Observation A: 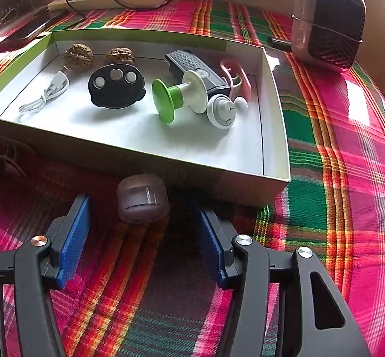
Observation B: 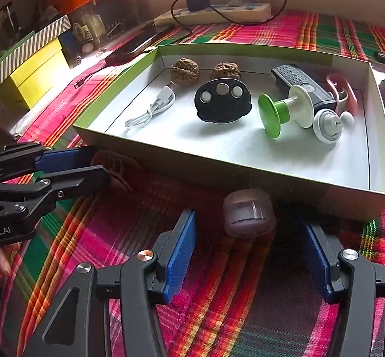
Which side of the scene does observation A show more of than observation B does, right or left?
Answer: right
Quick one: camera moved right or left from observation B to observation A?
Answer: right
